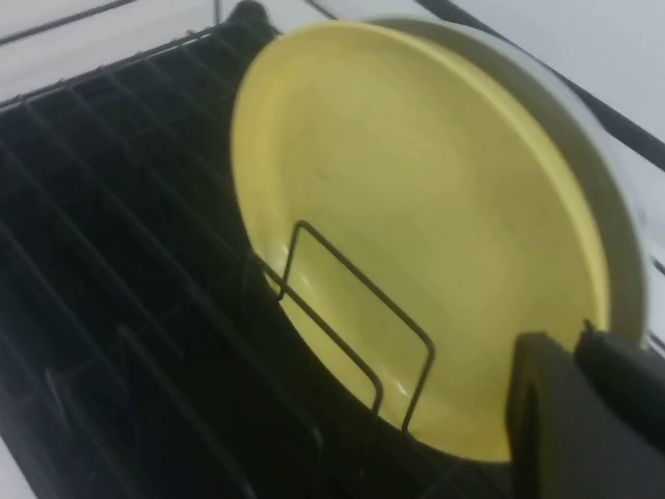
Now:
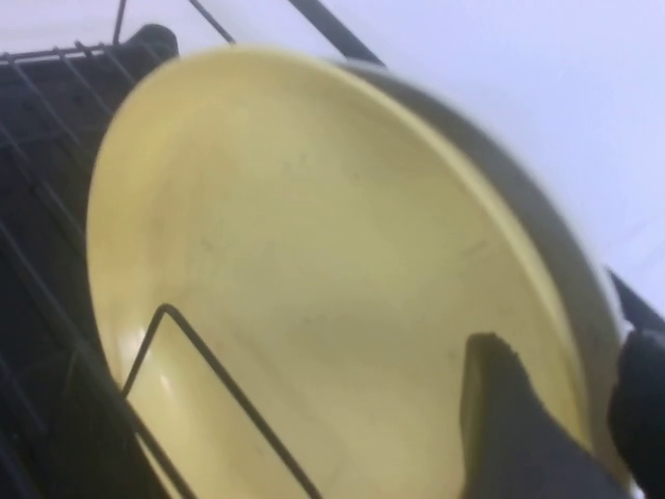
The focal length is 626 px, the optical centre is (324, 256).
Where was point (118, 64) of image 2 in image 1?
[224, 42]
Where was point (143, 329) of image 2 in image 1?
[285, 244]
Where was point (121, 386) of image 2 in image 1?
[276, 287]
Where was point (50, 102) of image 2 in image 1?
[180, 86]
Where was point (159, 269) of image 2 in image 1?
[289, 197]
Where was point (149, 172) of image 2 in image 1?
[270, 125]
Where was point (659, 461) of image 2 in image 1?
on the gripper
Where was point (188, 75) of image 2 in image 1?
[288, 49]
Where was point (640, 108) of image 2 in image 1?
out of view
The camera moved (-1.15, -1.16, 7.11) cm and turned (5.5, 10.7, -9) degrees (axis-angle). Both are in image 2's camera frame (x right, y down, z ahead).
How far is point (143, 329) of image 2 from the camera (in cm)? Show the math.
Same point in image 1: (285, 244)
Lens distortion: small
With the camera's turn undone = (285, 244) rotated by (-5.5, -10.7, 9) degrees = (163, 289)
Disparity in y = 289 - 329 = -40 px
Pixels from centre = 289 - 256 = 33 px
Depth = (focal length * move down - pixels from centre * move ahead) / disparity = (626 * (-1.16) - 33 * 7.11) / (-40) = (-726.16 - 234.63) / (-40) = -960.79 / (-40) = 24.0 cm
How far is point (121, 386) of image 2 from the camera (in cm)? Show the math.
Same point in image 1: (276, 287)
Lens distortion: small
With the camera's turn undone = (276, 287) rotated by (-5.5, -10.7, 9) degrees = (145, 332)
Disparity in y = 332 - 386 = -54 px
Pixels from centre = 332 - 256 = 76 px
Depth = (focal length * move down - pixels from centre * move ahead) / disparity = (626 * (-1.16) - 76 * 7.11) / (-54) = (-726.16 - 540.36) / (-54) = -1266.52 / (-54) = 23.5 cm
